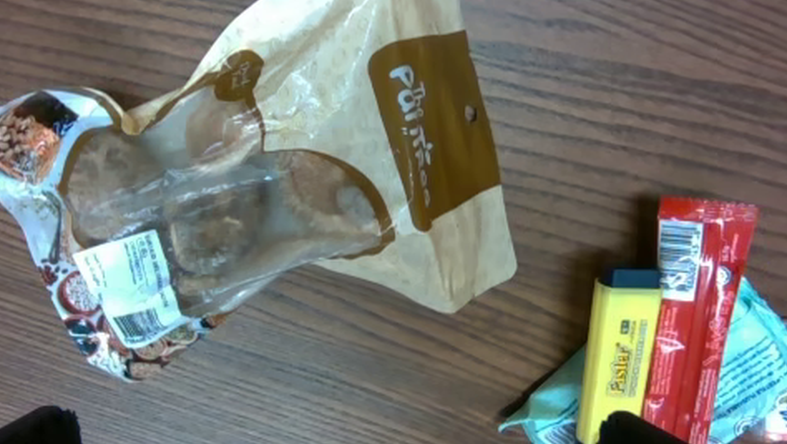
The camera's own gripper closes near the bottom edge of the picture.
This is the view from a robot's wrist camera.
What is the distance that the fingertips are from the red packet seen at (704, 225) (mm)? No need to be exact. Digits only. 193
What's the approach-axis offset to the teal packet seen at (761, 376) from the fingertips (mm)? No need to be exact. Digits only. 111
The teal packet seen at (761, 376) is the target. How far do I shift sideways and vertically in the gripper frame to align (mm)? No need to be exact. right 177 and down 75
